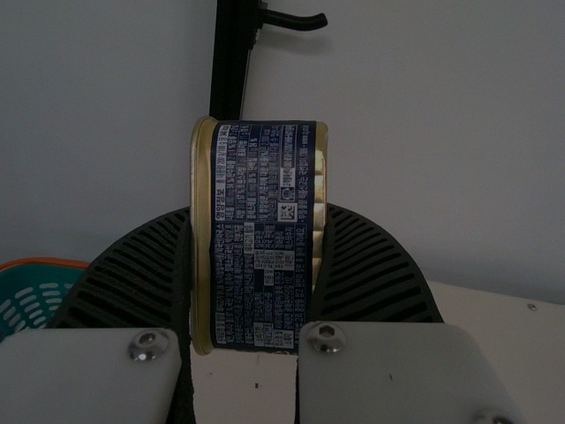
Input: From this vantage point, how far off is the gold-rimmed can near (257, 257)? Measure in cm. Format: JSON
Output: {"value_cm": 11.6}
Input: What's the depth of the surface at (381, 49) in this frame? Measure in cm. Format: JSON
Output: {"value_cm": 42.7}
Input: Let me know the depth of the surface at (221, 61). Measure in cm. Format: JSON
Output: {"value_cm": 40.8}
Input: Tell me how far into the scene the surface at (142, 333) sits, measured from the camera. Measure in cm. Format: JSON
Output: {"value_cm": 6.8}
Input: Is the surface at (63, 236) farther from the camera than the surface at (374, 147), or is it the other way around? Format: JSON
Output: {"value": "surface at (63, 236)"}
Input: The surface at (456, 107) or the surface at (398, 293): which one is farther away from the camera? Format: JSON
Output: {"value": "surface at (456, 107)"}
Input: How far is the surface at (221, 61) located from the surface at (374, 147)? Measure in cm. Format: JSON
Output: {"value_cm": 24.7}
